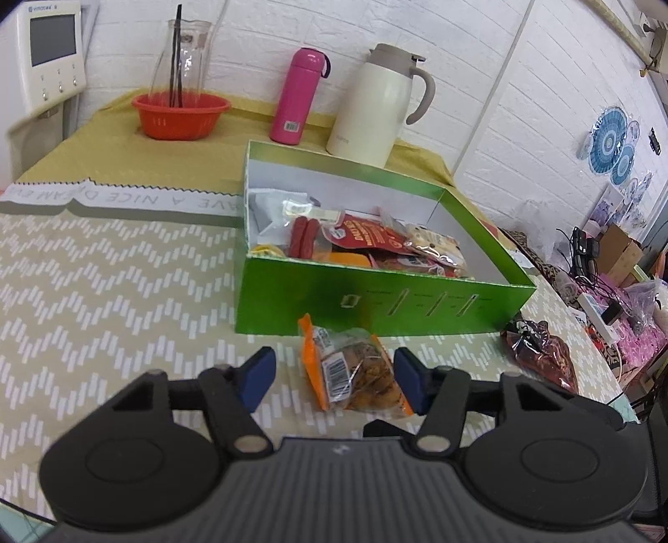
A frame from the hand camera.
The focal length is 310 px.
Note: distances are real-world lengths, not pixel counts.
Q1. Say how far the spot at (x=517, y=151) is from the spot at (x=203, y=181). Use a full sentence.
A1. The 3D distance between the spot at (x=517, y=151) and the spot at (x=203, y=181) comes to 867 millimeters.

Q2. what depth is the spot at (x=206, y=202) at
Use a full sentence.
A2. The spot at (x=206, y=202) sits 312 millimeters from the camera.

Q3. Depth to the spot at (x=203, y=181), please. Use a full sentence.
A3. The distance from the camera to the spot at (x=203, y=181) is 344 millimeters.

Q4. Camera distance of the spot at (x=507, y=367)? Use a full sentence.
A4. The camera depth at the spot at (x=507, y=367) is 274 millimeters.

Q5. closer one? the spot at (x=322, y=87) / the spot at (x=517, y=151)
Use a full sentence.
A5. From the camera's viewpoint, the closer of the spot at (x=322, y=87) and the spot at (x=517, y=151) is the spot at (x=322, y=87).

